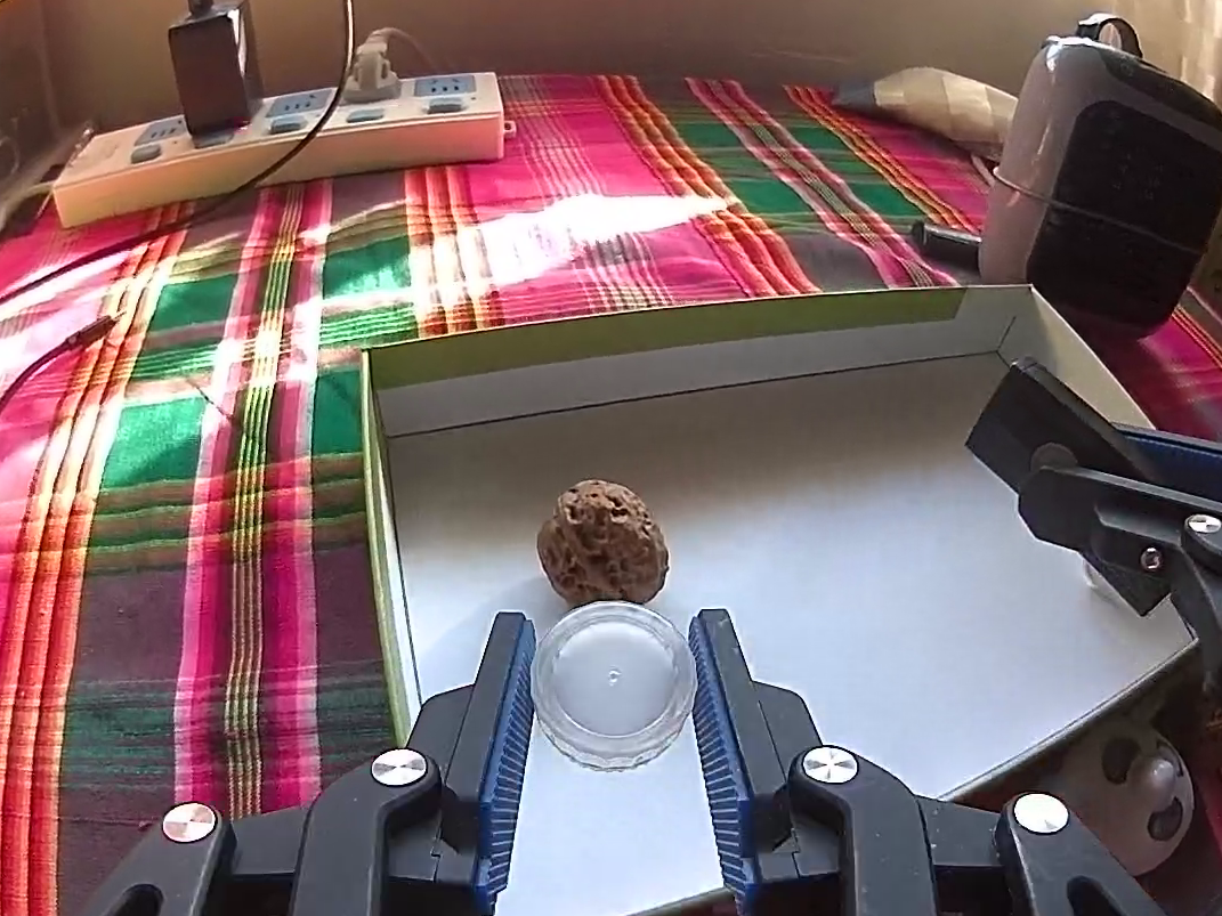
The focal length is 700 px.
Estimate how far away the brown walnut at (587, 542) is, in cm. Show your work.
Actual size ≈ 3.0 cm
Edge pixels: (536, 545), (665, 539)
Apparent size = √((665 − 536)² + (545 − 539)²) = 129 px
Distance from the camera = focal length × actual size / apparent size = 700 × 3.0 / 129 = 16.3 cm
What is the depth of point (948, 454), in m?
0.216
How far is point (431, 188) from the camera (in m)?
0.307
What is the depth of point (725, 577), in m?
0.179
